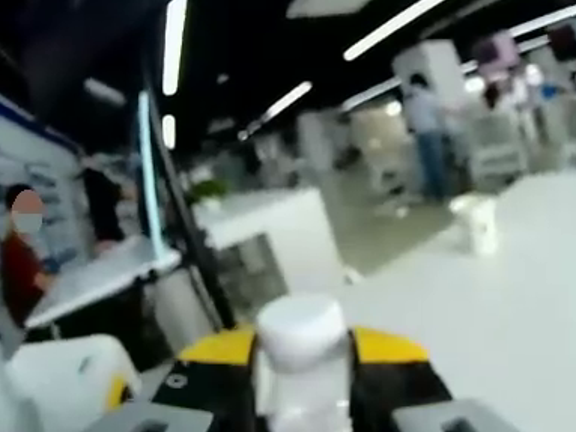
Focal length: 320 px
- what depth is the spot at pixel column 412, row 92 at
(Unit: feet)
- 9.9ft
- Give me the range from the camera to the spot at pixel column 336, row 5. (Unit: feet)
- 9.1ft
- For this image, determine the depth of the spot at pixel column 292, row 280. (Unit: feet)
- 6.3ft
- Please determine whether the spot at pixel column 507, row 71 is closer to the camera than the spot at pixel column 107, row 399.
- No
- Along the viewing direction, how far away is the bottle cap located at column 301, row 327? (Unit: feet)
- 0.4ft
